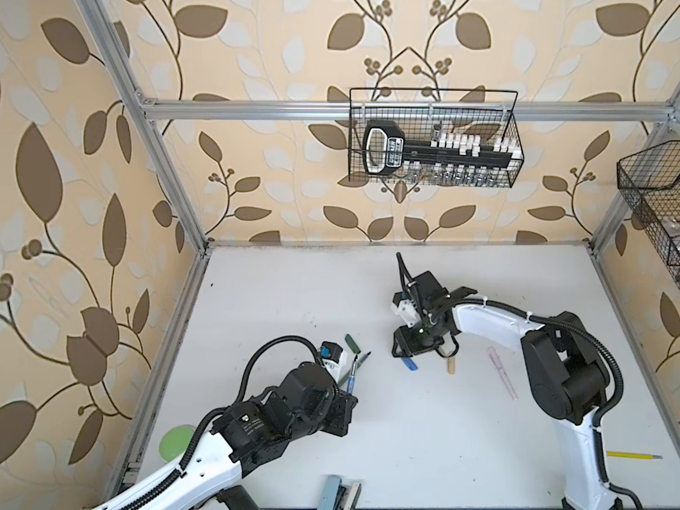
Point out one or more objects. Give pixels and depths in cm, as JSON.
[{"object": "black socket tool set", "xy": [386, 149], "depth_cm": 84.8}]
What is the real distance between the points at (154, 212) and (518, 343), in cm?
91.7
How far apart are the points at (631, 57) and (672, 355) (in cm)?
65.8
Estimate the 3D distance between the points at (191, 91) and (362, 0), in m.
0.42
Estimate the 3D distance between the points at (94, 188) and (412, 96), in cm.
68.4
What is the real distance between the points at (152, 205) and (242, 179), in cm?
22.8
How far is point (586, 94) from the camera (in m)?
0.91
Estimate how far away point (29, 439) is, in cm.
66.3
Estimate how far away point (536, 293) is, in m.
1.10
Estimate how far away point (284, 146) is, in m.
1.02
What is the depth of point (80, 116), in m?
0.79
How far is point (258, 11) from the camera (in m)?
0.80
